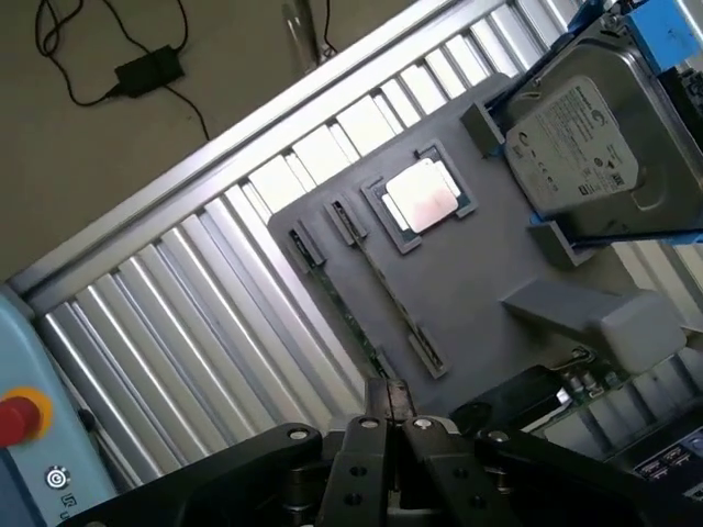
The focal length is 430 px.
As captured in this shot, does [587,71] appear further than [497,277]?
No

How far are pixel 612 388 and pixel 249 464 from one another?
0.744ft

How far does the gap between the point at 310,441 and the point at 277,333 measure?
9.21 inches

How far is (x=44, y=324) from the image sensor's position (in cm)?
32.9

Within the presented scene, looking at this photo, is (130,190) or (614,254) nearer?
(614,254)

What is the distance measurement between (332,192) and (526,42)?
18.4 cm

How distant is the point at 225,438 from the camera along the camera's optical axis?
332mm

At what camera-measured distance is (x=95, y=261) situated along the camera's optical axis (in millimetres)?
328

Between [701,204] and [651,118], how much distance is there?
4.2 centimetres

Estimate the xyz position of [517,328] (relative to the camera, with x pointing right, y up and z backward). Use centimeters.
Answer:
(12.4, -4.5, -31.9)

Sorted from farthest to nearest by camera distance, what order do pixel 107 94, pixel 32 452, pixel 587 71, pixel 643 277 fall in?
pixel 107 94 → pixel 643 277 → pixel 32 452 → pixel 587 71

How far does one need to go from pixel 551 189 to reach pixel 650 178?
8.1 centimetres

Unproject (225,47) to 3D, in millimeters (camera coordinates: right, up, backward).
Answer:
(-336, 595, -1154)

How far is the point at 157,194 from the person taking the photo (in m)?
0.323

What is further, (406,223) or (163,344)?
(163,344)

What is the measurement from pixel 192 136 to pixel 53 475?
3.396 ft

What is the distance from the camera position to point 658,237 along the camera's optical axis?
21.2 centimetres

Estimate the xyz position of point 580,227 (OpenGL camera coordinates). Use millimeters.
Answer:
(145, 26, -271)

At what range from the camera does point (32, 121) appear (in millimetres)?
1178

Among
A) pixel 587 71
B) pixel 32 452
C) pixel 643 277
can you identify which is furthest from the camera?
pixel 643 277

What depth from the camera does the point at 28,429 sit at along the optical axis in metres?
0.277

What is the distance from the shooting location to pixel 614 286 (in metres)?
0.319

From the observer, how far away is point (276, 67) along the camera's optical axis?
3.780 ft
